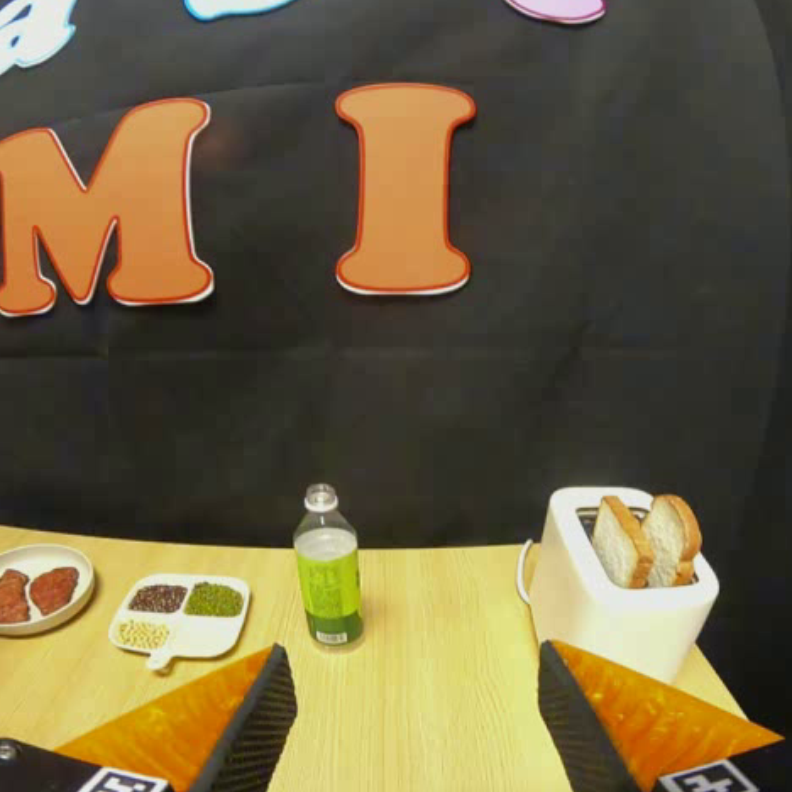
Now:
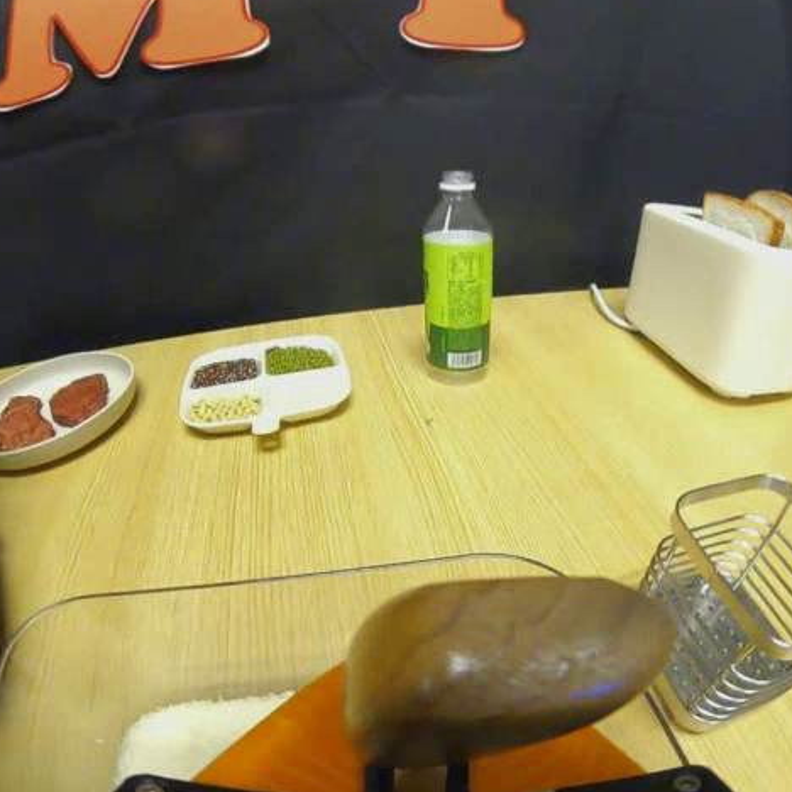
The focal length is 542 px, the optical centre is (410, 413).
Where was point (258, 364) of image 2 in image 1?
[184, 597]
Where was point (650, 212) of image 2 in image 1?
[553, 507]
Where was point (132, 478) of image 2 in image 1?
[68, 665]
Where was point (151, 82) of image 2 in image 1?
[118, 314]
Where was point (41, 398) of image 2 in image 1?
[27, 576]
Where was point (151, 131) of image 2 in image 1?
[122, 360]
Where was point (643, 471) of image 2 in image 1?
[430, 767]
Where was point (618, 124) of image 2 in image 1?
[572, 365]
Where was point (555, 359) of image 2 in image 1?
[433, 635]
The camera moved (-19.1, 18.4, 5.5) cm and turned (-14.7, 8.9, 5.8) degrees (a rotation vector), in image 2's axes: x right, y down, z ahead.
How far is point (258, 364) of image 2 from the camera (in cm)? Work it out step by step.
In image 1: (184, 597)
Lens distortion: too large to triangulate
Estimated depth ~ 51.7 cm
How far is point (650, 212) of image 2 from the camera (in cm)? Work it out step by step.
In image 1: (553, 507)
Lens distortion: too large to triangulate
Estimated depth ~ 50.5 cm
